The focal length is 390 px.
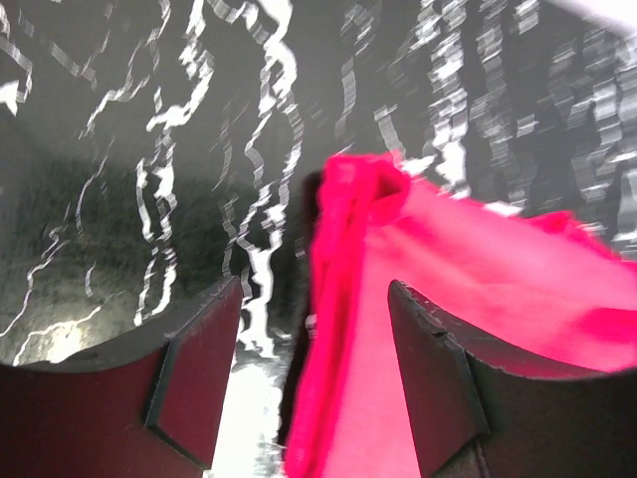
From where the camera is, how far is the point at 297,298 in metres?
0.237

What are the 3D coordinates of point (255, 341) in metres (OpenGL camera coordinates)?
(-0.038, -0.057, -0.226)

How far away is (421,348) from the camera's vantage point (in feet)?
0.354

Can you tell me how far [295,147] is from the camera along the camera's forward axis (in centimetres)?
24.7

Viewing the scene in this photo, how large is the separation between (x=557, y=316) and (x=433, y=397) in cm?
21.5

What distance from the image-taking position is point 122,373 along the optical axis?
0.063 meters

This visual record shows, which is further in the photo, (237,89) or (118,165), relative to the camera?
(237,89)

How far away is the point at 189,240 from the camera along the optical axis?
220 mm

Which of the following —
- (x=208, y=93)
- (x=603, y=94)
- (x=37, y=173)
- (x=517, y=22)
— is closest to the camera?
(x=37, y=173)

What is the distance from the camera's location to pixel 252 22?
24.6cm

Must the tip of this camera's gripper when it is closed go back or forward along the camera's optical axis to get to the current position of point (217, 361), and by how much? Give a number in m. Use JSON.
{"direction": "back", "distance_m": 0.031}

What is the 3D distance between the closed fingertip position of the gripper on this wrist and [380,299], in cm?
8.5

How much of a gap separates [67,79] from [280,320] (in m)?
0.177

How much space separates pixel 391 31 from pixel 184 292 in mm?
232

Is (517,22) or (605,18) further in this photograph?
(605,18)

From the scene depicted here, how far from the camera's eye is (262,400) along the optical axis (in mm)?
224

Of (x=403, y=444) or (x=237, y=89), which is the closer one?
(x=403, y=444)

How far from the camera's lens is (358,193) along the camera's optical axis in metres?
0.235

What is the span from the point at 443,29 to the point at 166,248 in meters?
0.260

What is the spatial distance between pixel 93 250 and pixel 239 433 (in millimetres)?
128

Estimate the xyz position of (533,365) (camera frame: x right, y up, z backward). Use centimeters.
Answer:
(4.1, -2.3, -7.3)

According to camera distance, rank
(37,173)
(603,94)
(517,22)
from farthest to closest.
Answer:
(603,94), (517,22), (37,173)

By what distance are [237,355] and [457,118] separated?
0.231 m

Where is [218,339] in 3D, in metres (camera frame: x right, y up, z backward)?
(-0.031, -0.029, -0.118)

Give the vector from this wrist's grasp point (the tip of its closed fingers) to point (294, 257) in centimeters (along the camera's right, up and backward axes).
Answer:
(-1.4, 1.0, -9.0)

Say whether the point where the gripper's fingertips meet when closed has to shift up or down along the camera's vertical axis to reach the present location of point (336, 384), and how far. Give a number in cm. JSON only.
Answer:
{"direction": "down", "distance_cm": 5.4}

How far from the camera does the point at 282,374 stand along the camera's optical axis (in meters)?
0.229
